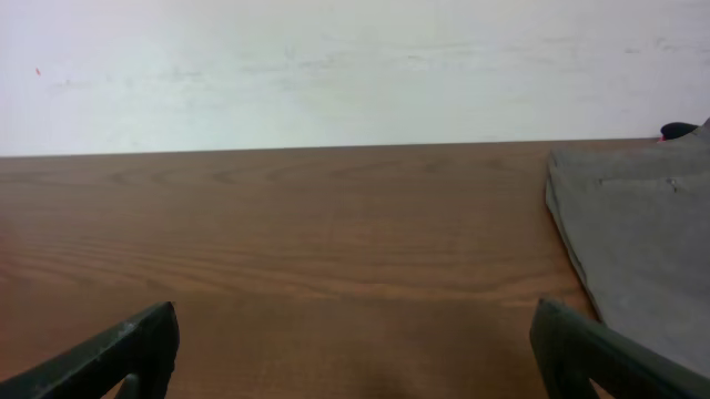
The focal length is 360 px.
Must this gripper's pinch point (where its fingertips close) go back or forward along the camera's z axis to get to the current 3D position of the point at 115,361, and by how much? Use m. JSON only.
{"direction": "back", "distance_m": 0.023}

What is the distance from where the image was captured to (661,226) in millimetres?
355

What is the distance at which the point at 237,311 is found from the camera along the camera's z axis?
327mm

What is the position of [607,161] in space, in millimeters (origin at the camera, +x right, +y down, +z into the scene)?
(335, -48, 468)

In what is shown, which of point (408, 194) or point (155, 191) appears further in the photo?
point (155, 191)

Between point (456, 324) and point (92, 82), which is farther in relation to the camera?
point (92, 82)

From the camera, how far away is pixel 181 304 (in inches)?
13.41

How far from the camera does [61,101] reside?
0.674 metres

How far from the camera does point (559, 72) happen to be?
1.681ft

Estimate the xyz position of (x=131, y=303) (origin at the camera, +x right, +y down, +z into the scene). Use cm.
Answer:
(-21.5, 10.3, 34.8)

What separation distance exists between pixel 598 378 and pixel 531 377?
0.702ft

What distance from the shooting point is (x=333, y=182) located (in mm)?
522

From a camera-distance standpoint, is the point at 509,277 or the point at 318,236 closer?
the point at 509,277

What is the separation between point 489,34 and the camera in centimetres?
50.4

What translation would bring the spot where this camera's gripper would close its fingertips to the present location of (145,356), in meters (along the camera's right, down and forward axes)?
(-0.047, 0.001, -0.013)

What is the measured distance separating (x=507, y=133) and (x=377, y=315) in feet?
1.306

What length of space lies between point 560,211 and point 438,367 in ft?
0.810

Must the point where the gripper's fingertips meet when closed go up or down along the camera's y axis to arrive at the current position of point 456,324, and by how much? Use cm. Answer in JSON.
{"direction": "down", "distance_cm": 6.8}

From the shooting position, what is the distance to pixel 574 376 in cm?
8.2

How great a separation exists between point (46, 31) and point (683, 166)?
97.0 cm

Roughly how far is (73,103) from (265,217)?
509mm

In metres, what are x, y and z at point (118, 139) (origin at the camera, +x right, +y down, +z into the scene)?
(-0.454, -0.115, 0.695)

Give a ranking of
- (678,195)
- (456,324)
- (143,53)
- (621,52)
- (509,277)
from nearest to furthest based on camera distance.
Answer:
(456,324) < (509,277) < (678,195) < (621,52) < (143,53)

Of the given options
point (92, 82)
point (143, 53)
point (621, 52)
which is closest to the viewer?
point (621, 52)

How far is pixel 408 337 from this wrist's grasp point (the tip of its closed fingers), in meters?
0.212

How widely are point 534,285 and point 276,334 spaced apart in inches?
9.04

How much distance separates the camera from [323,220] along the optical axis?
44.0 cm
